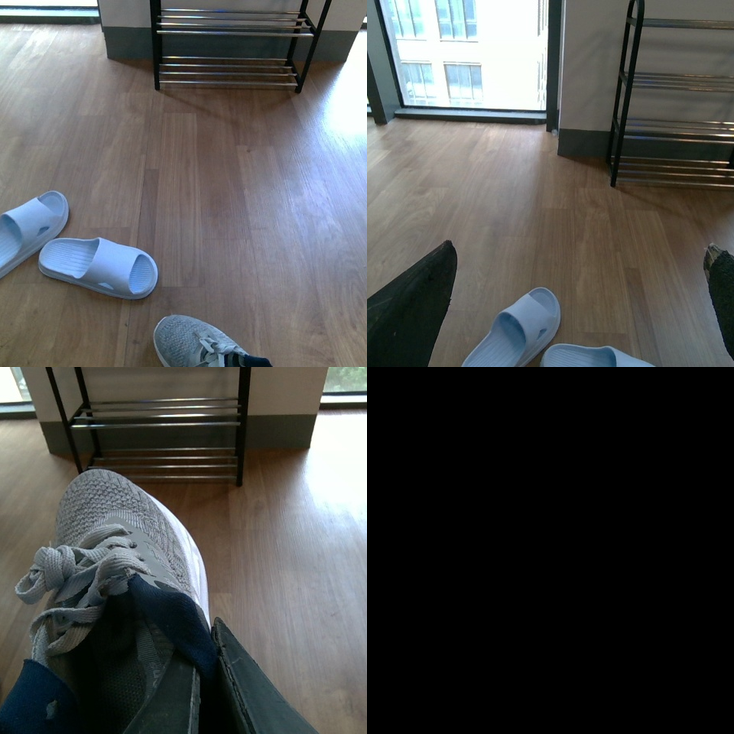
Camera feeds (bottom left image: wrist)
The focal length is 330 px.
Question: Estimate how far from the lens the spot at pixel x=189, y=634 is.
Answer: Approximately 8.0 centimetres.

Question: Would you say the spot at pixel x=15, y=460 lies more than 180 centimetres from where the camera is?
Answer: No.

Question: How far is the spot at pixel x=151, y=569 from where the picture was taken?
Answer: 11.4 centimetres, roughly.

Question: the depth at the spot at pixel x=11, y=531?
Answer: Depth: 91.9 centimetres.

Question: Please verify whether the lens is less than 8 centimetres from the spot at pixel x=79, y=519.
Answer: No.

